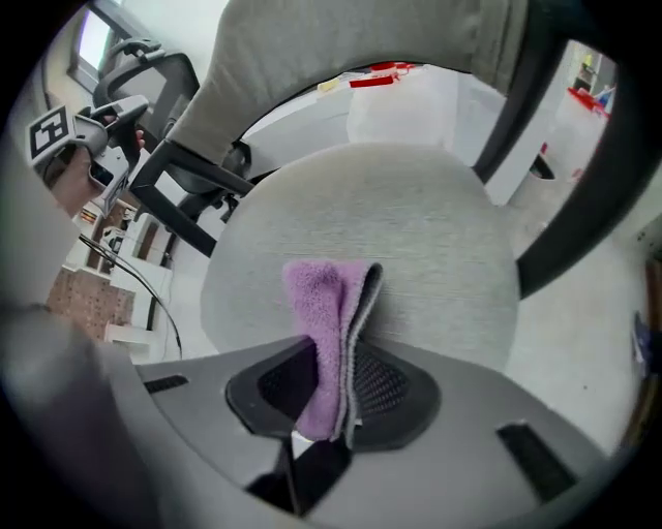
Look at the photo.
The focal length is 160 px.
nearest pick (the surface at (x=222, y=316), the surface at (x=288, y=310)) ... The surface at (x=288, y=310)
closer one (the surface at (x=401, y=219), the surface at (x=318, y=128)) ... The surface at (x=401, y=219)
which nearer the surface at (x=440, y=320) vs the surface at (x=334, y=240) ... The surface at (x=440, y=320)
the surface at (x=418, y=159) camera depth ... 16.3 centimeters
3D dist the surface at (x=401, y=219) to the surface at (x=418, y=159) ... 10.0 centimeters
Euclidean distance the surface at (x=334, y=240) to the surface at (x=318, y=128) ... 83.5 centimeters
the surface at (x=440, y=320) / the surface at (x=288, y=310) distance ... 13.2 centimeters
